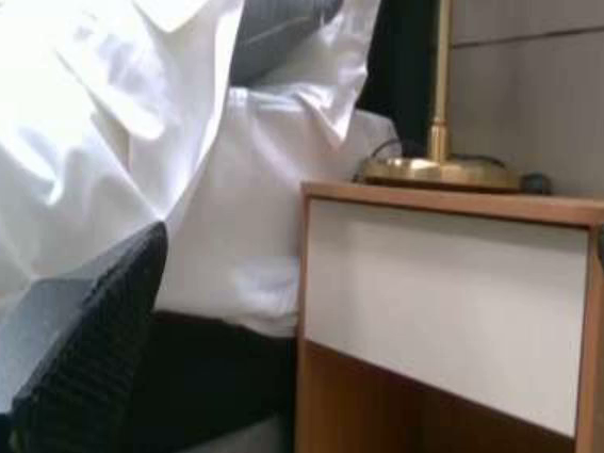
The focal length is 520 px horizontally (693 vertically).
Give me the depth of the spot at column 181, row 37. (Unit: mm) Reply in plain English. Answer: The spot at column 181, row 37 has a depth from the camera of 555 mm.
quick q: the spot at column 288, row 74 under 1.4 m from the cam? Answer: Yes
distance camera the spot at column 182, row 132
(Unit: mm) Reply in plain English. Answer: Seen from the camera, the spot at column 182, row 132 lies at a depth of 558 mm.
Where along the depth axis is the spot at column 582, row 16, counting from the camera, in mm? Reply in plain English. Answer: The distance from the camera to the spot at column 582, row 16 is 648 mm.
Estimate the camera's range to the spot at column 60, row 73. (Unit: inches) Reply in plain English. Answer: From where the picture was taken, the spot at column 60, row 73 is about 20.5 in away.
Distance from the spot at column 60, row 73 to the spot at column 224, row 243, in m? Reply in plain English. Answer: Taking depth into account, the spot at column 224, row 243 and the spot at column 60, row 73 are 0.253 m apart.
